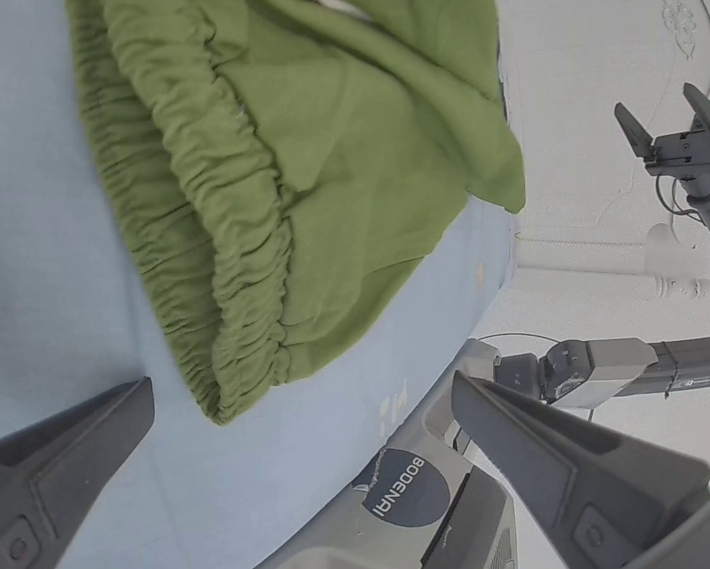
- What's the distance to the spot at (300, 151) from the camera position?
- The camera is 0.091 metres from the spot at (300, 151).
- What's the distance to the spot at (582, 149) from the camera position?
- The camera is 0.734 metres from the spot at (582, 149).
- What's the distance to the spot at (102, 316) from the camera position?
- The camera is 0.075 metres from the spot at (102, 316).
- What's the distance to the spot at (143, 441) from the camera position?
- The camera is 0.089 metres from the spot at (143, 441).
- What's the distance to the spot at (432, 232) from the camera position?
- The camera is 0.222 metres from the spot at (432, 232).
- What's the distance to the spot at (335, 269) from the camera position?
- The camera is 0.119 metres from the spot at (335, 269).
